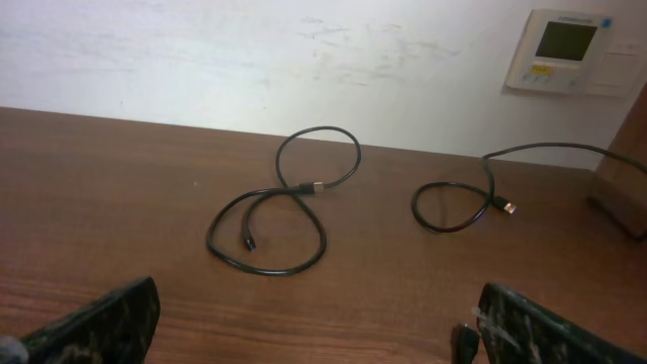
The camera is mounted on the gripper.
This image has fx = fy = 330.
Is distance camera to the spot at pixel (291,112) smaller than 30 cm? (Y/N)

N

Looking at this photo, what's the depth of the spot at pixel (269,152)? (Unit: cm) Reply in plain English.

I'd estimate 56.7 cm.

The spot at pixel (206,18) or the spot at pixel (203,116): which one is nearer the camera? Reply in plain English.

Pretty sure it's the spot at pixel (206,18).

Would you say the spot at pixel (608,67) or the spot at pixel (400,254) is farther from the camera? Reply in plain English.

The spot at pixel (608,67) is further.

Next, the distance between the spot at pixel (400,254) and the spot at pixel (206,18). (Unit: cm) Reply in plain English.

Straight line: 46.6 cm.

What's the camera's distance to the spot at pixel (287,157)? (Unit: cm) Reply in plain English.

55.5 cm, roughly.

